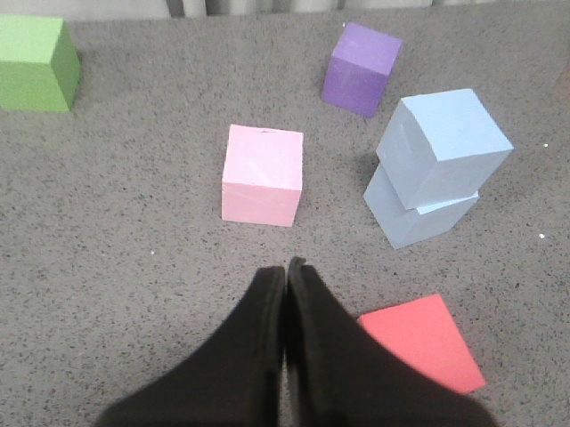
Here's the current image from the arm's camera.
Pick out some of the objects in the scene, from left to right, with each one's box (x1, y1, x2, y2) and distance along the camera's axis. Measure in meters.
green block: [0, 14, 80, 111]; 0.377 m
pink block: [222, 125, 303, 227]; 0.338 m
purple block: [322, 22, 403, 117]; 0.426 m
pink block: [359, 294, 485, 393]; 0.284 m
light blue block: [364, 165, 478, 249]; 0.362 m
light blue block: [377, 89, 513, 209]; 0.291 m

